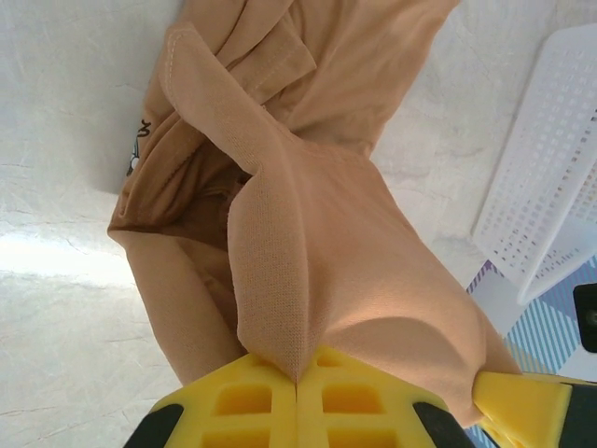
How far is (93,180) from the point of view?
8.13 inches

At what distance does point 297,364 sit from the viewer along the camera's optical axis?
0.074 metres

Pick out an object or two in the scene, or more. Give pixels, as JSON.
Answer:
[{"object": "tan fabric", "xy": [326, 215]}]

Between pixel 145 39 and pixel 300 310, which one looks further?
pixel 145 39

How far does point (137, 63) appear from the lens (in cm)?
19.1

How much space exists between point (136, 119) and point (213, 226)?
0.073 metres

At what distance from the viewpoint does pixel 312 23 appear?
21.2 centimetres

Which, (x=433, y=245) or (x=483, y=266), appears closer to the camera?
(x=433, y=245)

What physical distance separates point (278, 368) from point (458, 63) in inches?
13.91

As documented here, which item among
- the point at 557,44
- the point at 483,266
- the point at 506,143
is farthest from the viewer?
the point at 483,266

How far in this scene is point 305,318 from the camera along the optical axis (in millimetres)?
77

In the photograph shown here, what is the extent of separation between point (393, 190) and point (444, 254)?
0.640 ft

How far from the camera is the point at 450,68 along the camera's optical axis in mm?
333

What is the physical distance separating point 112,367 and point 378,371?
26.9 cm

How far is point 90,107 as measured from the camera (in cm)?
18.8

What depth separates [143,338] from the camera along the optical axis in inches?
11.09

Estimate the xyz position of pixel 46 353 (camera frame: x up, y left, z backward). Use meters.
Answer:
(-0.085, 0.165, -0.242)

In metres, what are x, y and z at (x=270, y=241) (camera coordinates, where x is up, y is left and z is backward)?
(-0.004, 0.005, -0.082)
